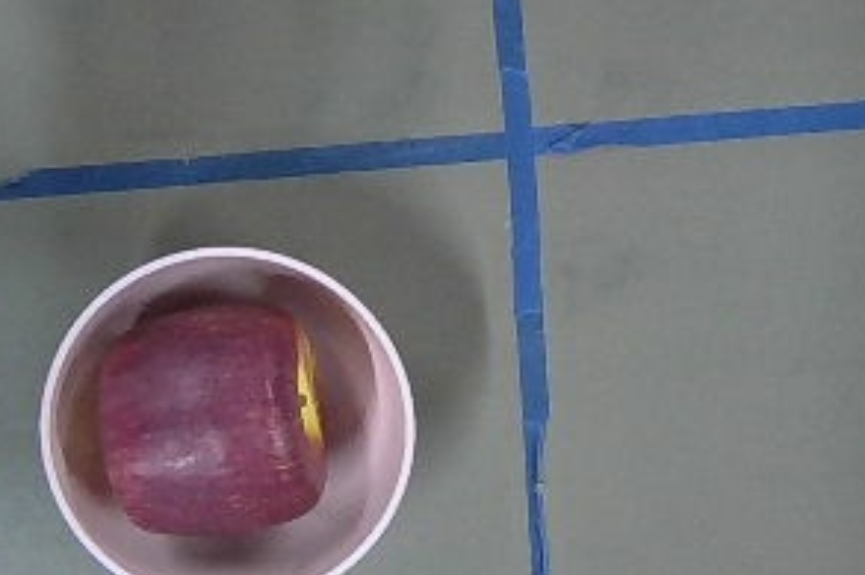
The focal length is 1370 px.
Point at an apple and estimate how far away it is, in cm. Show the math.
Location: (202, 423)
Edge pixels: (211, 305), (211, 541)
Apparent size = 541 − 305 = 236 px
Physical size ≈ 7.5 cm
Distance = focal length × physical size / apparent size = 1370 × 7.5 / 236 = 43.5 cm
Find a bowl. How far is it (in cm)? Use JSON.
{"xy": [379, 493], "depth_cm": 46.3}
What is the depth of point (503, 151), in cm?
48.8
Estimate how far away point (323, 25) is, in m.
0.481
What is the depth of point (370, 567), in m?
0.503
